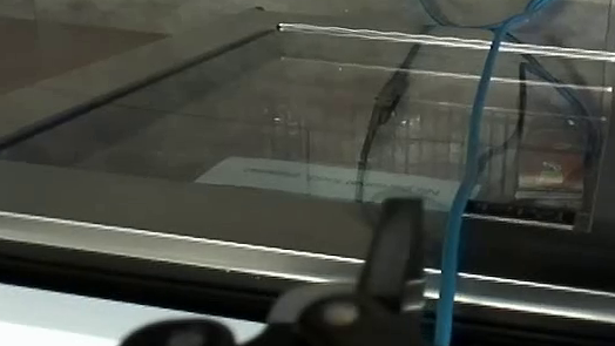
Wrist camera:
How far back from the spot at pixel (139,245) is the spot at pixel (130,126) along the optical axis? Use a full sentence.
From the viewpoint, the spot at pixel (130,126) is farther than the spot at pixel (139,245) by approximately 26.0 centimetres.
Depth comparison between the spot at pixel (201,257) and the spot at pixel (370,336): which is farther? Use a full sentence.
Between the spot at pixel (370,336) and the spot at pixel (201,257), the one that lies farther from the camera is the spot at pixel (201,257).
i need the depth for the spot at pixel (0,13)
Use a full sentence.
The estimated depth of the spot at pixel (0,13) from the camera is 141.5 centimetres.
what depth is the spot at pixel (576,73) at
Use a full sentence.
From the lens, the spot at pixel (576,73) is about 91.5 centimetres away.
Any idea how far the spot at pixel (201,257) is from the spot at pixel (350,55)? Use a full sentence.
The actual distance between the spot at pixel (201,257) and the spot at pixel (350,55) is close to 53.6 centimetres.
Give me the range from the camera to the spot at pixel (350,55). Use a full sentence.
Looking through the camera, the spot at pixel (350,55) is about 101.1 centimetres away.
